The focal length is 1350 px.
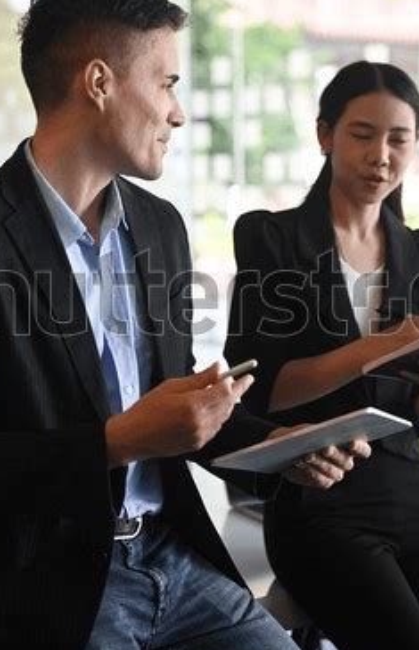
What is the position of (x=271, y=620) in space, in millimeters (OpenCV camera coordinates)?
(91, 432, 1989)

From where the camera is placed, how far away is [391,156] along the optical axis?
2478mm

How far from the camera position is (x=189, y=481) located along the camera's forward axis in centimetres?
198

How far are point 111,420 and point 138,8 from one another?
597 mm

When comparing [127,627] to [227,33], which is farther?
[227,33]

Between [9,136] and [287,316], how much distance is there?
11.0 feet

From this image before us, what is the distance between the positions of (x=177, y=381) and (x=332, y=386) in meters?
0.69

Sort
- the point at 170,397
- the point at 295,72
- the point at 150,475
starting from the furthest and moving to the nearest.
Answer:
1. the point at 295,72
2. the point at 150,475
3. the point at 170,397

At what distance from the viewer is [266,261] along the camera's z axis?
2.45 meters

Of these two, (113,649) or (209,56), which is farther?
(209,56)

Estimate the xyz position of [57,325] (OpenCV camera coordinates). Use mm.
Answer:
(-200, 1, 1791)

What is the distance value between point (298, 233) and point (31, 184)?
73 cm

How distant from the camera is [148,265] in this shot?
2.01 m

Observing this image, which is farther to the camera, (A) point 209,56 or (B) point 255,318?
(A) point 209,56

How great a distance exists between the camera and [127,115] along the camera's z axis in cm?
189

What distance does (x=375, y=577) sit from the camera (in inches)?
85.1

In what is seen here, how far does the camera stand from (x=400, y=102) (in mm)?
2491

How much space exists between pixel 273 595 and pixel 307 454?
0.32 m

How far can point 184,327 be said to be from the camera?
6.79 feet

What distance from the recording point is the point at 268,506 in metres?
2.26

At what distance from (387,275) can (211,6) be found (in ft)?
14.4

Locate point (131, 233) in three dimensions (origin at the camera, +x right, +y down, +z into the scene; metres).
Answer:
(-0.12, -0.14, 2.01)

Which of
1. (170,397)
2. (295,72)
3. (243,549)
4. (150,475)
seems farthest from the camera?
(295,72)
